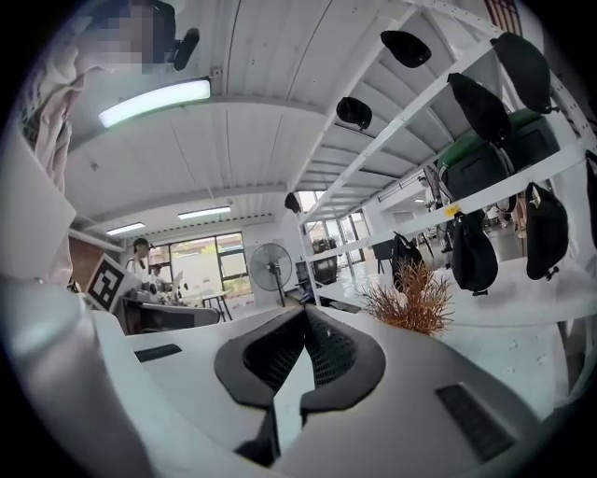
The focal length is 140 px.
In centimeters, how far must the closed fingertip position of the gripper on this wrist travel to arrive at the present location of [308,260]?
143.2

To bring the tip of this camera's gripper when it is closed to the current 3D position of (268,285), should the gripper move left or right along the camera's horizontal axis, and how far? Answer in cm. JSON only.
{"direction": "left", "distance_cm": 56.6}

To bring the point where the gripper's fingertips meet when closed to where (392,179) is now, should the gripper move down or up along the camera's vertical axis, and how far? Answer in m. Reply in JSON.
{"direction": "up", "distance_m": 0.528}

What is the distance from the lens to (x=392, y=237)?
57.9cm

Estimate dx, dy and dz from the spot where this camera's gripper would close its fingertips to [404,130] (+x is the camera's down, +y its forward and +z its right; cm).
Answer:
(-55.5, 37.2, 47.9)

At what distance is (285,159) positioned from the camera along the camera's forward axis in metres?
2.432

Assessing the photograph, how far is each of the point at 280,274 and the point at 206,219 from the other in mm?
3180

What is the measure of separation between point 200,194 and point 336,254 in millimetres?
3008

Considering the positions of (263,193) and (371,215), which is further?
(371,215)

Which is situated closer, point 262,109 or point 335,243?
point 262,109

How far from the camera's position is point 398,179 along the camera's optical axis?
983 millimetres

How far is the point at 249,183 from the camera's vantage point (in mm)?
2817

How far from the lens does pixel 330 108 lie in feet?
4.593

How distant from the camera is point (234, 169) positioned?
7.495 feet

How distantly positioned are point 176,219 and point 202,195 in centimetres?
167.2

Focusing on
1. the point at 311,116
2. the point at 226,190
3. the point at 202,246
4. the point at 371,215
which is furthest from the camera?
the point at 371,215

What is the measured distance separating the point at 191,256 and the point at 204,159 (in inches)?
132.96

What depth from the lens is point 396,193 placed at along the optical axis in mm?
4916

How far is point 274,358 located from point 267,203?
423.6cm

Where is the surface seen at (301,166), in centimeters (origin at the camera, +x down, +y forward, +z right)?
(-134.9, 251.6, -3.4)

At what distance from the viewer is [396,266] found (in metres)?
0.516

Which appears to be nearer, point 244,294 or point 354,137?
point 354,137

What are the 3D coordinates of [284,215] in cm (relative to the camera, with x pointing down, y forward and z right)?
(-72.3, 450.8, -63.2)

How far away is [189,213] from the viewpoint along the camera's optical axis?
8.345 feet

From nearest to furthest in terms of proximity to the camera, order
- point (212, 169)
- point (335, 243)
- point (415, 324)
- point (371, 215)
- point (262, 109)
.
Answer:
point (415, 324)
point (262, 109)
point (212, 169)
point (335, 243)
point (371, 215)

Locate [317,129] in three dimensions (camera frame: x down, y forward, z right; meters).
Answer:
(-1.590, 1.768, 0.206)

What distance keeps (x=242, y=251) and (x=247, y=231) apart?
66.9cm
